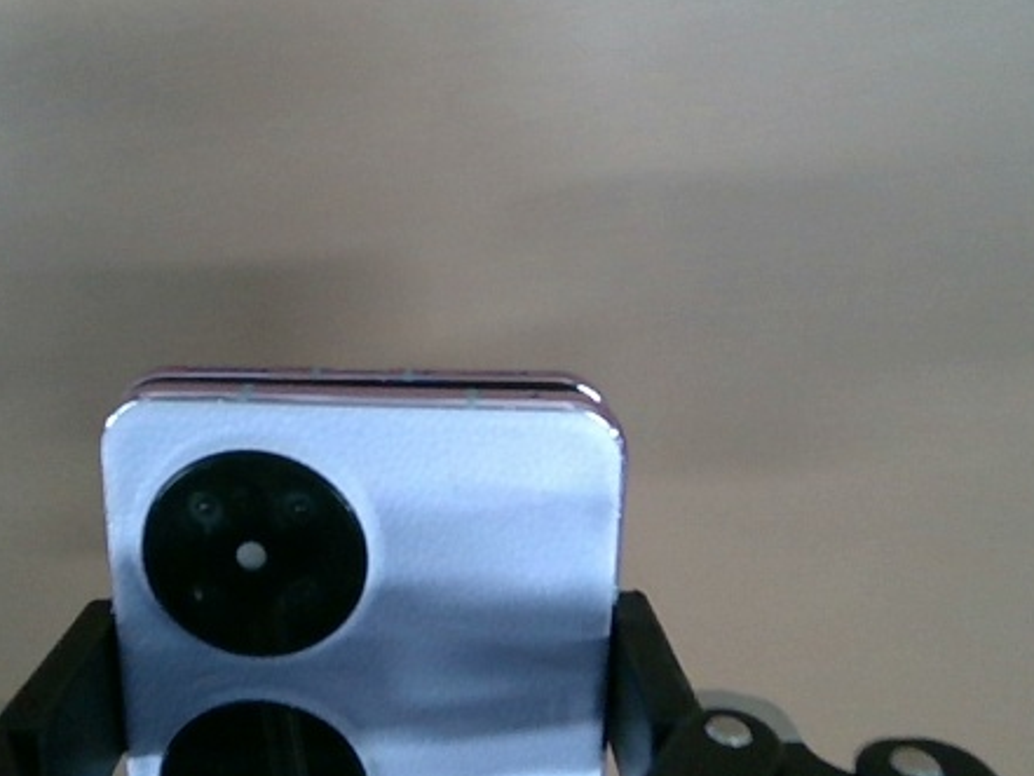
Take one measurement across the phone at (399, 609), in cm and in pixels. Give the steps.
True span ≈ 7.2 cm
Endpoints: (116, 609), (610, 609)
Span in pixels = 610 − 116 = 494 px
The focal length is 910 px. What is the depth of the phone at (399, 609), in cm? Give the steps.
Distance from the camera = focal length × true span ÷ span in pixels = 910 × 7.2 ÷ 494 = 13.3 cm
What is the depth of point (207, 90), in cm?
23.1
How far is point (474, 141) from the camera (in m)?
0.236
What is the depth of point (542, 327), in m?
0.252
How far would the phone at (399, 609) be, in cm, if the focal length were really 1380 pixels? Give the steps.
Distance from the camera = focal length × true span ÷ span in pixels = 1380 × 7.2 ÷ 494 = 20.1 cm
